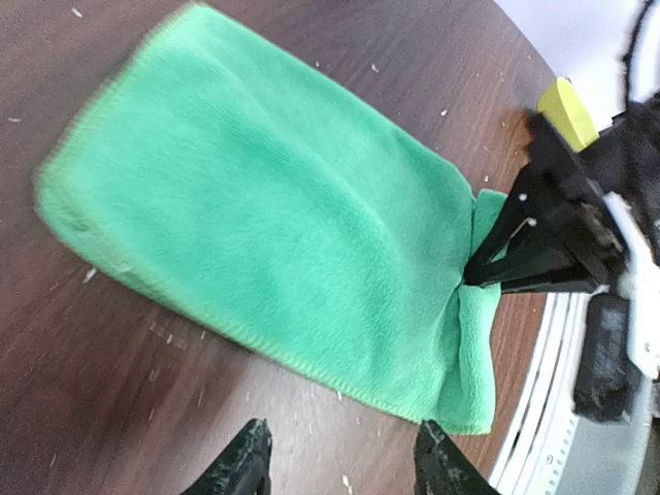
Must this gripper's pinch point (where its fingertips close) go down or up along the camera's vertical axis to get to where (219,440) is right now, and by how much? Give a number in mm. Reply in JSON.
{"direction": "down", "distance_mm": 29}

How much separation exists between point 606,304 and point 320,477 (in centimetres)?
15.5

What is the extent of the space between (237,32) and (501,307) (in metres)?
0.262

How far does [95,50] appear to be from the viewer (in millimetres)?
133

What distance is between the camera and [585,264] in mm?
137

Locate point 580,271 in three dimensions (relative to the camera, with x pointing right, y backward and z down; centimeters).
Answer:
(12.6, -15.2, 0.7)

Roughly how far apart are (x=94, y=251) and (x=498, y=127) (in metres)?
0.335

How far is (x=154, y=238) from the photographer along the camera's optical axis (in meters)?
0.130

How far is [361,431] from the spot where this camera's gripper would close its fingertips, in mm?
85

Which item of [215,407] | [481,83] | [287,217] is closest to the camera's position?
[215,407]

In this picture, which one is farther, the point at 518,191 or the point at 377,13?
the point at 377,13

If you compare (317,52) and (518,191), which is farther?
(317,52)

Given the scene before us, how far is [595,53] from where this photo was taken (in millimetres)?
432

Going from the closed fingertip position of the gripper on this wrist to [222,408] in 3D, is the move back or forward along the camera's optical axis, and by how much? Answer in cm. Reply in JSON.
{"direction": "forward", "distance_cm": 4.5}

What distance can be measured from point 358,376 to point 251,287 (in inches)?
2.69

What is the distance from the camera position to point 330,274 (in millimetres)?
166

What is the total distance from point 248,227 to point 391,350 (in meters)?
0.094

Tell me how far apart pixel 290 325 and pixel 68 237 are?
4.22 inches

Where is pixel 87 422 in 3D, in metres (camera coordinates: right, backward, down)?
(-0.105, -0.108, 0.069)

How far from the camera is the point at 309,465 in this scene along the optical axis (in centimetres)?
15.1

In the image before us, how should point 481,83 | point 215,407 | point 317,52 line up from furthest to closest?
point 481,83 > point 317,52 > point 215,407

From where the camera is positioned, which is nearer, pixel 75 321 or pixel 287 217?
pixel 75 321

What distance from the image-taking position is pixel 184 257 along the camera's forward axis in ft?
0.445

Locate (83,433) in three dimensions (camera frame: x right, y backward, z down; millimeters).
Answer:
(-107, -106, 74)

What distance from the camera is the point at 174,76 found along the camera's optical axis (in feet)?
0.471

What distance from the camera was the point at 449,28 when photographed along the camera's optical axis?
0.986 feet

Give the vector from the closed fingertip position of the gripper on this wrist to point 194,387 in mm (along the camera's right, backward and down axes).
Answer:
(-64, -41, 3)
